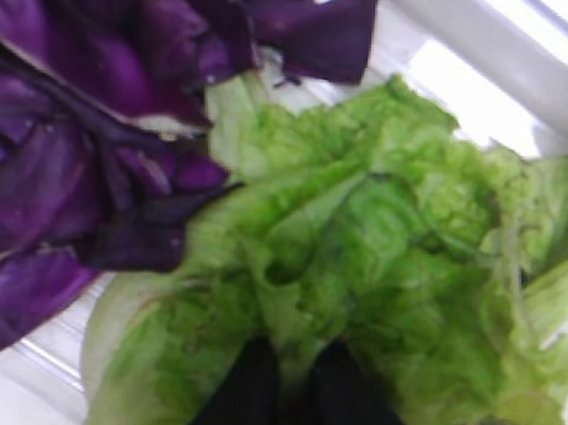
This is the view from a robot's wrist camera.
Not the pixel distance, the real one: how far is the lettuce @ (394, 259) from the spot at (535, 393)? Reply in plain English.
The 3D distance between the lettuce @ (394, 259) and the spot at (535, 393) comes to 3 cm.
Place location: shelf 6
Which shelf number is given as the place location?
The place location is shelf 6.
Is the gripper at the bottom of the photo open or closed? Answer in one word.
Open
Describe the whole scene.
Leafy green lettuce fills much of the view, with pieces of purple cabbage at the upper left. They rest on a pale, shiny surface that looks like a tray or container. The dark tips of a gripper show at the bottom edge.
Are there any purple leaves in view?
Yes, at the upper left.
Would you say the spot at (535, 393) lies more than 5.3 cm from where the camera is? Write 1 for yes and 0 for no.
1
